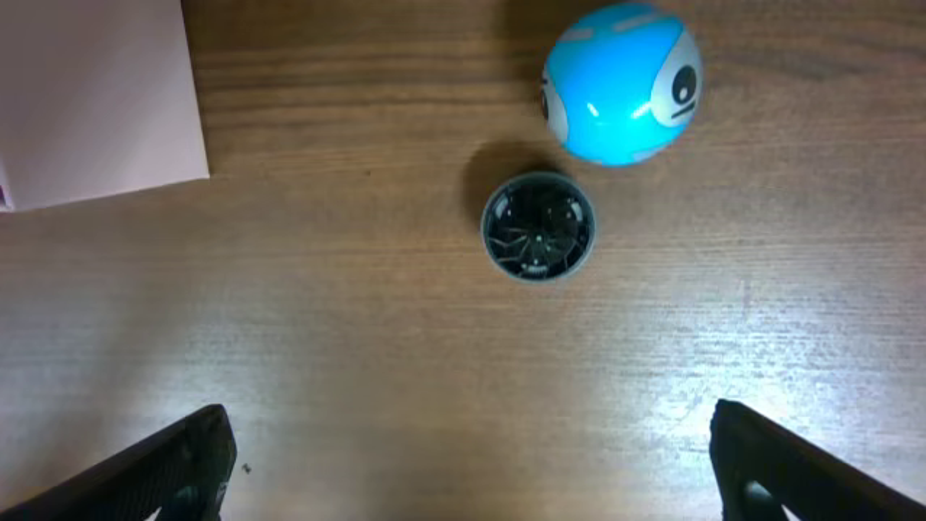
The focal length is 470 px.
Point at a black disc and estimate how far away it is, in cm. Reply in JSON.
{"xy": [538, 217], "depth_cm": 21.1}
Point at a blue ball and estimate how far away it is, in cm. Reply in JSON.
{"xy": [625, 70], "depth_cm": 16.3}
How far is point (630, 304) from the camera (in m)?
0.245
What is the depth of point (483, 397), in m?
0.271
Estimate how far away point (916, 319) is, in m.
0.231
